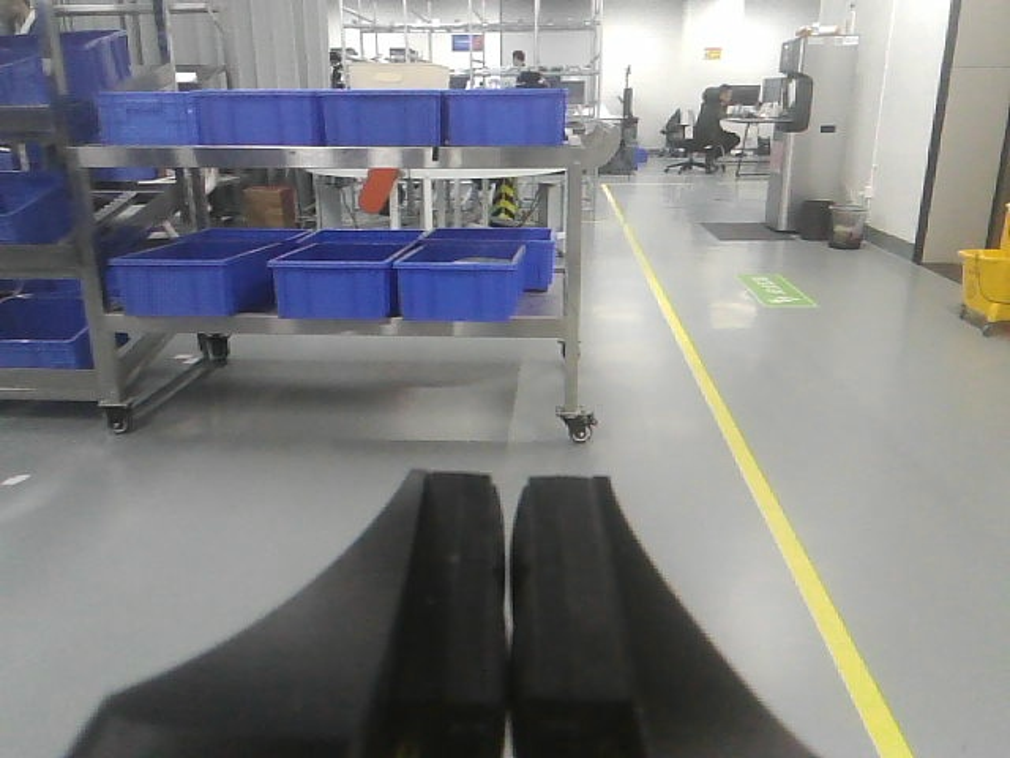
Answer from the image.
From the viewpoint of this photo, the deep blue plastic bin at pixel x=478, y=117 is 216 cm away.
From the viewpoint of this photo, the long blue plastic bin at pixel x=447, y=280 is 214 cm away.
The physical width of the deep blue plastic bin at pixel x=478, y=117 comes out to 15 cm.
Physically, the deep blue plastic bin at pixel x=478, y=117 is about 33 cm in length.
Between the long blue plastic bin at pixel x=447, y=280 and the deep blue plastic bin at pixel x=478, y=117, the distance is 46 cm.
